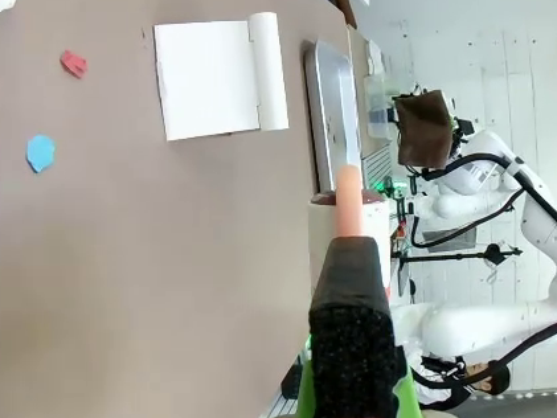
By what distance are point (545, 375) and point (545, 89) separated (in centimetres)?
251.2

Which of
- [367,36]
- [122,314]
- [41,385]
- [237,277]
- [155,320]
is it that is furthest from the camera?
[367,36]

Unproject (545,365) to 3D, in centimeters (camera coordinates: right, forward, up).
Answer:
(236.9, 365.7, -139.2)

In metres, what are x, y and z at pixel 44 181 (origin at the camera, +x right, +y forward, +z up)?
(-0.146, 0.276, 0.018)

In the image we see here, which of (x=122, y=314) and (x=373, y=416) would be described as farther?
(x=122, y=314)

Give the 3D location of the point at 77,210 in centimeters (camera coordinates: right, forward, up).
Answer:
(-13.4, 30.2, 0.0)

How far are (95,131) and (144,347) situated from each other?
0.17 metres

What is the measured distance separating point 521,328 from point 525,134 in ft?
9.15

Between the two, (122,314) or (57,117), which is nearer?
(57,117)

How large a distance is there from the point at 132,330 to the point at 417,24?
3494 mm

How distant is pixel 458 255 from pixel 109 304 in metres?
2.86

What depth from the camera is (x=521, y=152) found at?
330.3 centimetres

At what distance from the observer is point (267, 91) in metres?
0.42

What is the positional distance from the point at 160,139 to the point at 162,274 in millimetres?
113

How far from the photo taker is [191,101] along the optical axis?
40.8 centimetres

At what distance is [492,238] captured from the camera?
10.128 ft

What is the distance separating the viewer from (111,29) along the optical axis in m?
0.34

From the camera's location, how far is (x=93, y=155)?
0.32m

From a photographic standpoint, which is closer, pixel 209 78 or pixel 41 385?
pixel 41 385

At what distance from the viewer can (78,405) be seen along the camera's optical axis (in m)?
0.28

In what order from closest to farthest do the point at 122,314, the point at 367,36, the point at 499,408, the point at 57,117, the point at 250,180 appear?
the point at 57,117 < the point at 122,314 < the point at 250,180 < the point at 367,36 < the point at 499,408

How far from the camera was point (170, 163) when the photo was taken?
41.2 cm

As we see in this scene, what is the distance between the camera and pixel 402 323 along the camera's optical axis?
1069mm
